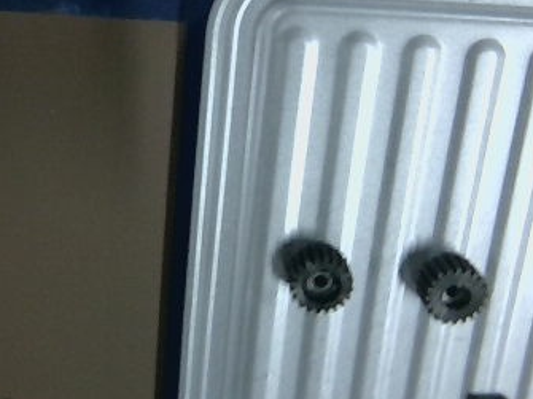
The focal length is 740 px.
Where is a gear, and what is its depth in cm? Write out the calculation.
Position in the image: (320, 278)
Endpoints: (306, 244), (332, 309)
Size in pixels = √((332 - 306)² + (309 - 244)²) = 70 px
Physical size ≈ 2.3 cm
Depth = focal length · physical size / size in pixels = 740 · 2.3 / 70 = 24.3 cm
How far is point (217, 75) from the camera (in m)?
0.235
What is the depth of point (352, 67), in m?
0.238
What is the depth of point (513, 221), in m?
0.250
